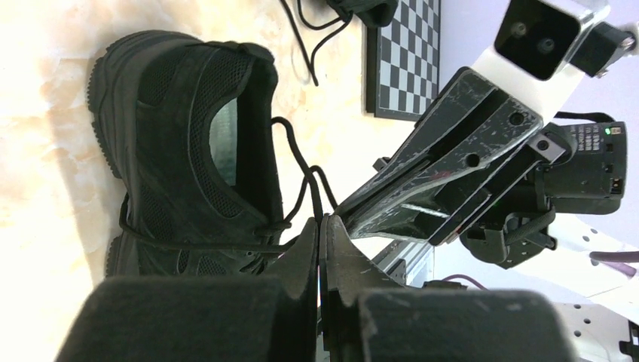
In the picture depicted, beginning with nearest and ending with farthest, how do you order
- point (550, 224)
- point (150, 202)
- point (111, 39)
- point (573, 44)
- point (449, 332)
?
point (449, 332), point (573, 44), point (150, 202), point (111, 39), point (550, 224)

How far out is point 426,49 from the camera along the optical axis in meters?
0.654

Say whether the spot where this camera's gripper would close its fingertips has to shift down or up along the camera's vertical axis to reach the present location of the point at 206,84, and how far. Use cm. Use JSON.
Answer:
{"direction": "up", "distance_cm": 7.0}

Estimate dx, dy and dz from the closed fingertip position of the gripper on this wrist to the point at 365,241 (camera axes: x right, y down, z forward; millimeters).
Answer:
(69, 82, 396)

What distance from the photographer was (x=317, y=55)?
1.306 ft

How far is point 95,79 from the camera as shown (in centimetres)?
20.0

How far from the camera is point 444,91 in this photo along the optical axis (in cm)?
19.8

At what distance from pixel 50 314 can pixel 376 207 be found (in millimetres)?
212

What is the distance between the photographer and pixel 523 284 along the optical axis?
29.59 inches

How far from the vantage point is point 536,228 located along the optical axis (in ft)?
0.919

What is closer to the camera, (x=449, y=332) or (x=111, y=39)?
(x=449, y=332)

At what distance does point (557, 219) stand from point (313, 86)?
29.5cm

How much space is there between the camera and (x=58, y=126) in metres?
0.196

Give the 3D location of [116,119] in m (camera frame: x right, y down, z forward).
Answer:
(-0.125, -0.037, 0.194)

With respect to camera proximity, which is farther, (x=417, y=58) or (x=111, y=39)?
(x=417, y=58)

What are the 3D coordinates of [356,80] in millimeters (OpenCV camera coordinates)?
(47, -148, 479)

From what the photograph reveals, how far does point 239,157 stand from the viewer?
0.244m

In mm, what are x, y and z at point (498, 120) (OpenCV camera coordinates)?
(96, -34, 179)

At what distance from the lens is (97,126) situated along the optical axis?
0.208 meters

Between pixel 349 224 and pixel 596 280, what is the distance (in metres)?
0.282

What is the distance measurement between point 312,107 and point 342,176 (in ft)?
0.384

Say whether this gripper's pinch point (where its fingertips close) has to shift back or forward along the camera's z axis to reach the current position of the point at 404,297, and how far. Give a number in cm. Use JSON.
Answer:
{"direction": "back", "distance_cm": 11.7}

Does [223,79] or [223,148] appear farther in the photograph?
[223,148]

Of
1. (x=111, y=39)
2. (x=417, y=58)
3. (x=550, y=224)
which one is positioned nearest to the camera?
(x=111, y=39)

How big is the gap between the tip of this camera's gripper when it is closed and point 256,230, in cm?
6.5

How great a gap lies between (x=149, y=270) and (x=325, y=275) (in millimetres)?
170

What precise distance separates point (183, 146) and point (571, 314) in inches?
19.06
